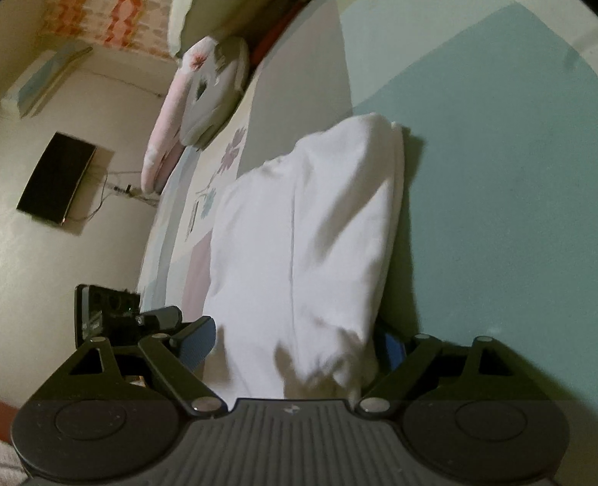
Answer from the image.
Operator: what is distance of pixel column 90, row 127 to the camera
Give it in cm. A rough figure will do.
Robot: 180
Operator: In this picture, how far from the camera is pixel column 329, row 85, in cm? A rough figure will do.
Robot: 27
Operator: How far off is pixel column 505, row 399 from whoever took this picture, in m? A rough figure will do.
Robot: 0.05
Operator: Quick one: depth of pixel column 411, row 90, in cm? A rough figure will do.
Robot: 17
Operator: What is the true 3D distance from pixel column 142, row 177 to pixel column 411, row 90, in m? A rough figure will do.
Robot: 1.58
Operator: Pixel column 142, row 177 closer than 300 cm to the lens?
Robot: Yep
